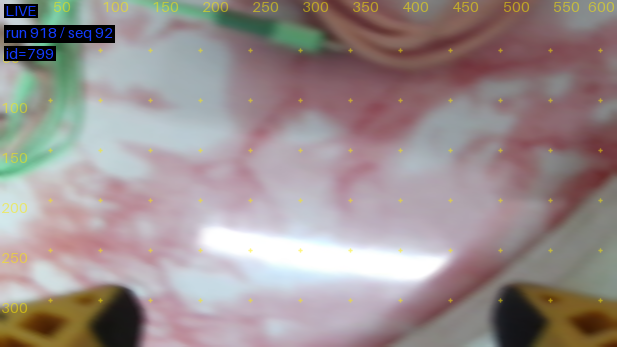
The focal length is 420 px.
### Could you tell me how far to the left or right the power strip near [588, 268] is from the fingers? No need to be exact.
right by 76 millimeters

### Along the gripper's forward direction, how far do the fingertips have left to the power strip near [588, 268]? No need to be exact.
around 5 millimeters

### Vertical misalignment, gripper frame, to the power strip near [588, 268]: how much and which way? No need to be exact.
up by 3 millimeters

